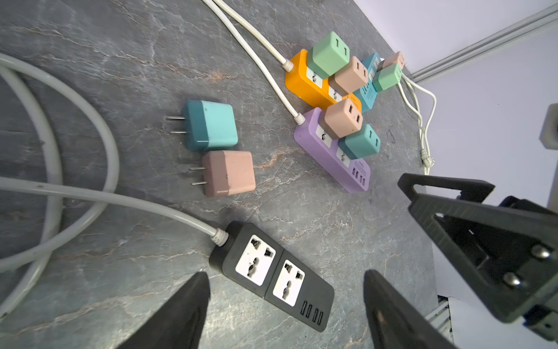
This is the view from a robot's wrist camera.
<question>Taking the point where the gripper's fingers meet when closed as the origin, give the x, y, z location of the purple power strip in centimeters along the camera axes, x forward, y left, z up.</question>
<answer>21.7, -10.7, 5.0</answer>
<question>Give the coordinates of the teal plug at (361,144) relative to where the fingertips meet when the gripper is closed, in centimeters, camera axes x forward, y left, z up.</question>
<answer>18.7, -11.3, 8.6</answer>
